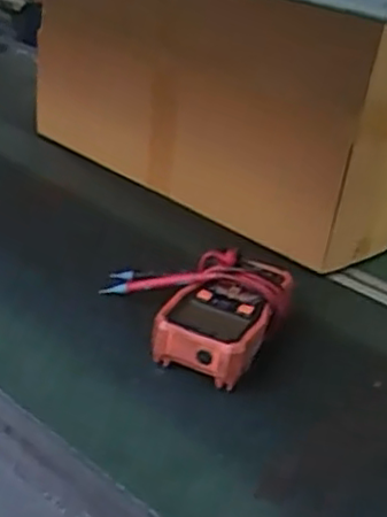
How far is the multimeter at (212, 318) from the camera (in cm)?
72.5
